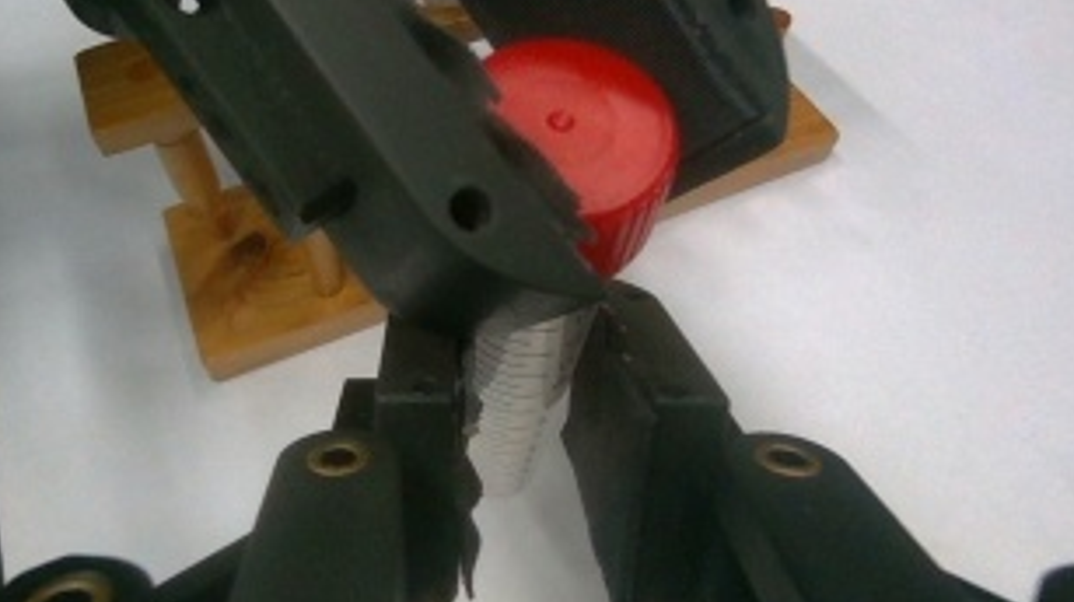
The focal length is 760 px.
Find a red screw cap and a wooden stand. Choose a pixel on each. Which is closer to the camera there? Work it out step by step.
Red screw cap: at (585, 103), depth ≈ 6.8 cm
Wooden stand: at (278, 295), depth ≈ 24.7 cm
Compare the depths: 6.8 < 24.7
Closer: red screw cap
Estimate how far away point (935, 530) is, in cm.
21.3
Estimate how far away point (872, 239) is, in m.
0.269
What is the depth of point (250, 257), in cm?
25.5
